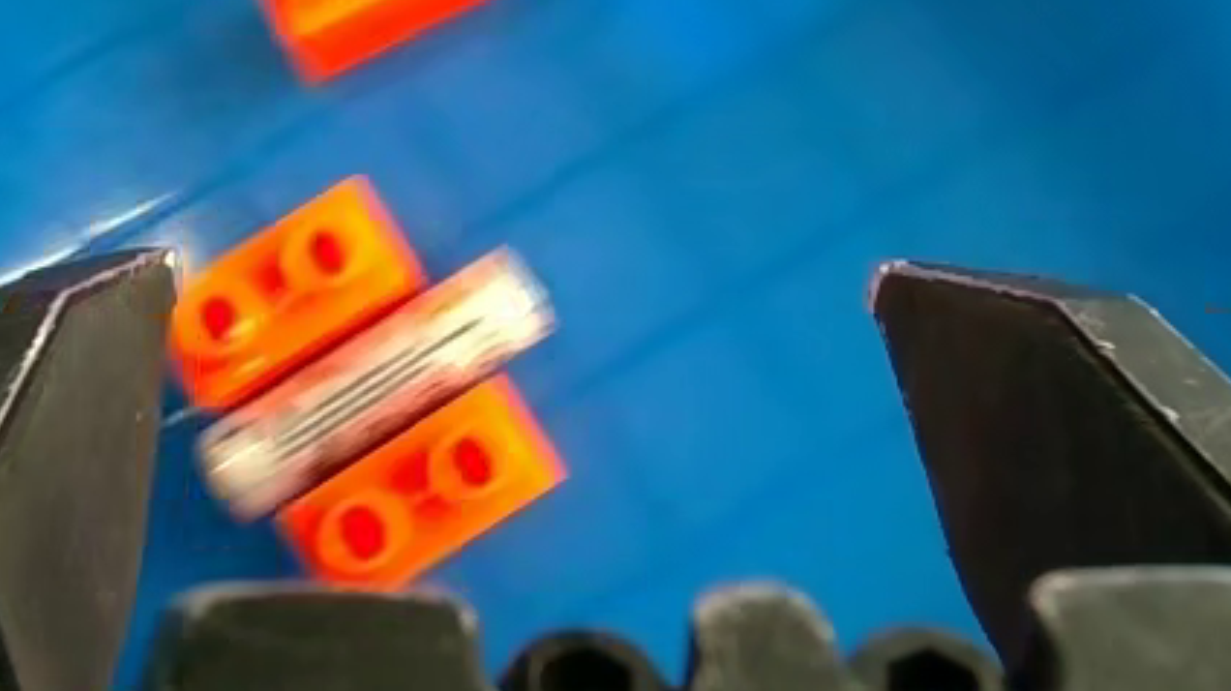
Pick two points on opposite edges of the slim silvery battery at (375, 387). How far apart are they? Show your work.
Real size ≈ 1.3 cm
Edges: (346, 339), (401, 428)
Size in pixels = √((401 - 346)² + (428 - 339)²) = 105 px
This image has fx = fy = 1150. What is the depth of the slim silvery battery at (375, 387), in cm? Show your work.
Distance = focal length · real size / size in pixels = 1150 · 1.3 / 105 = 14.2 cm
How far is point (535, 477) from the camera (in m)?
0.141
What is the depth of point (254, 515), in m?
0.152
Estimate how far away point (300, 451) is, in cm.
14.2
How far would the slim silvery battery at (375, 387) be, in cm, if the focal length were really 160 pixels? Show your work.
Distance = focal length · real size / size in pixels = 160 · 1.3 / 105 = 2.0 cm
